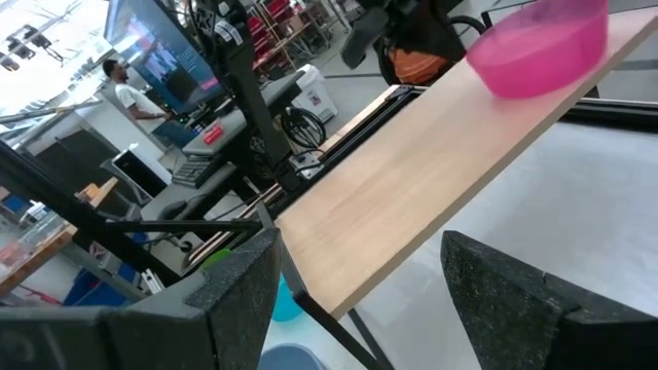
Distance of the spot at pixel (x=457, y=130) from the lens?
35.0 centimeters.
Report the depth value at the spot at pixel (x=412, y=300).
41.4 centimeters.
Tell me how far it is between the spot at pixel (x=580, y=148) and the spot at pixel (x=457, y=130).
21.0 centimeters.
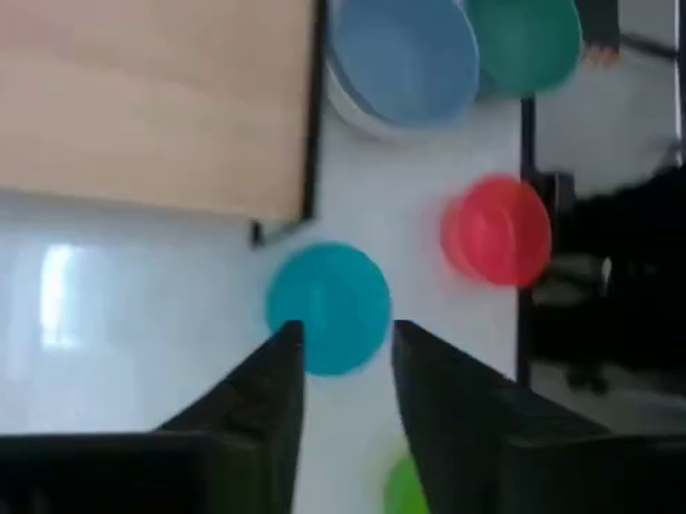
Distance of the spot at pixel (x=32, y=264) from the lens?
37.1 centimeters.
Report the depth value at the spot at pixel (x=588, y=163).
203.4 centimeters.
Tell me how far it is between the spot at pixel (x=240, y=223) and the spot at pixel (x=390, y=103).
18.8 centimeters.
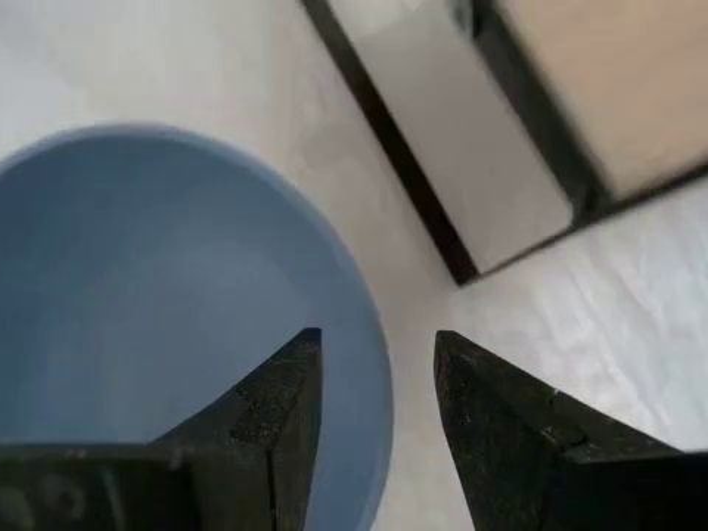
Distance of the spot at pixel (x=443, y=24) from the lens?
21.7 centimeters.
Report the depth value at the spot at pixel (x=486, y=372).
8.2 centimeters.
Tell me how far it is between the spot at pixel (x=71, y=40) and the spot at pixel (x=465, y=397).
27.3 centimeters.
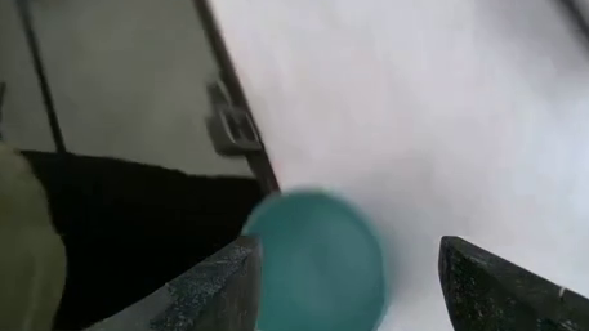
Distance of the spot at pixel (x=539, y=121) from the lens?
33.0 centimeters.
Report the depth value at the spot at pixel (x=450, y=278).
9.5 centimeters.
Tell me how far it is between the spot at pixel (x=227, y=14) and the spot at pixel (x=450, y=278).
50.1 centimeters.
